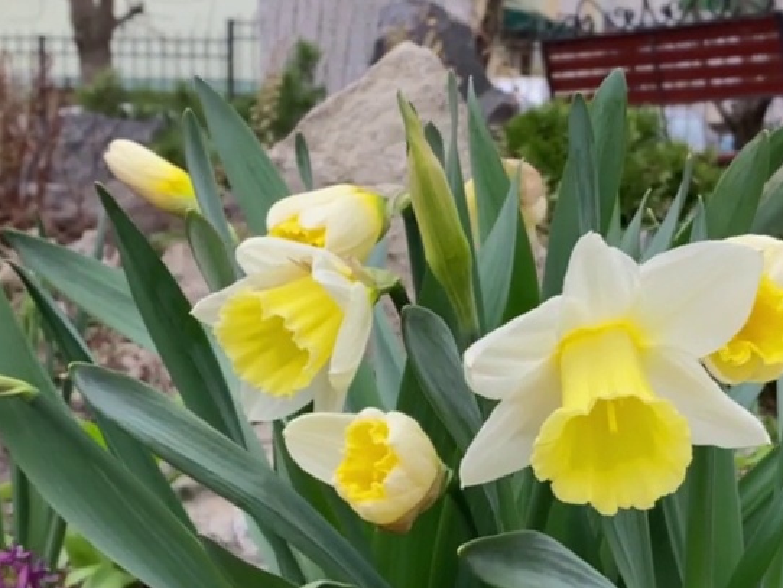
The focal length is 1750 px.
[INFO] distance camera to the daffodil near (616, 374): 47 cm
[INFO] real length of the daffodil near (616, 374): 10 cm
